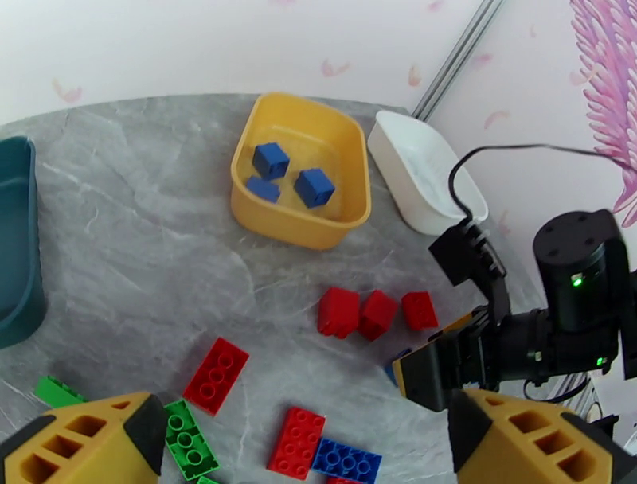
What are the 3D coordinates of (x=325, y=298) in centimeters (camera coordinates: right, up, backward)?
(1.7, -5.1, -34.5)

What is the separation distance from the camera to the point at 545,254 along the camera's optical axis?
0.17 metres

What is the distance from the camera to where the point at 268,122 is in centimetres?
48.9

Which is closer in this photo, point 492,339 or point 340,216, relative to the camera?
point 492,339

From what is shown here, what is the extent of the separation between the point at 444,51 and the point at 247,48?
0.47 m

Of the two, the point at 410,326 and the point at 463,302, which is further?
the point at 463,302

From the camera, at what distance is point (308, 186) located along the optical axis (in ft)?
1.37

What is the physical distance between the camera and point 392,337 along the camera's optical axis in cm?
36.7

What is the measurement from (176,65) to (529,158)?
0.70m

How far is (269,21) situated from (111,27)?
25.5 centimetres

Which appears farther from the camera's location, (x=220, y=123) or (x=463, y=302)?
(x=220, y=123)

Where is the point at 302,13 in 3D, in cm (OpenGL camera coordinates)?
(-1.0, 39.1, -45.0)

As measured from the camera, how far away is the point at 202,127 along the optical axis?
0.46 metres

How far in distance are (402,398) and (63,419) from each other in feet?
1.10

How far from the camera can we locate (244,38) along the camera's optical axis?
45.2 centimetres

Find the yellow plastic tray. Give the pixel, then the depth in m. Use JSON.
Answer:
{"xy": [298, 225], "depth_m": 0.350}

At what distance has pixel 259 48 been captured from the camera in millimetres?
480

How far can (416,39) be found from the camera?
0.58 meters
